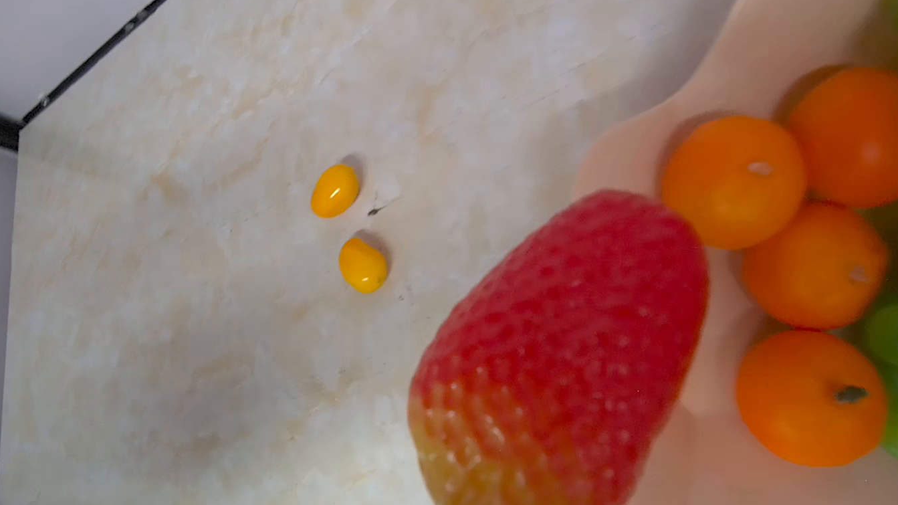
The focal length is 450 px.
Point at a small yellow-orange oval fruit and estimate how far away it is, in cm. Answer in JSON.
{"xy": [364, 267], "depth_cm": 27.6}
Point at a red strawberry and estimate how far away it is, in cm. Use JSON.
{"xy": [546, 382], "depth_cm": 7.2}
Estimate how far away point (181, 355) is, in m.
0.381
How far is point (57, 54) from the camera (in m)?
0.534
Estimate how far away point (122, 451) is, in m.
0.404
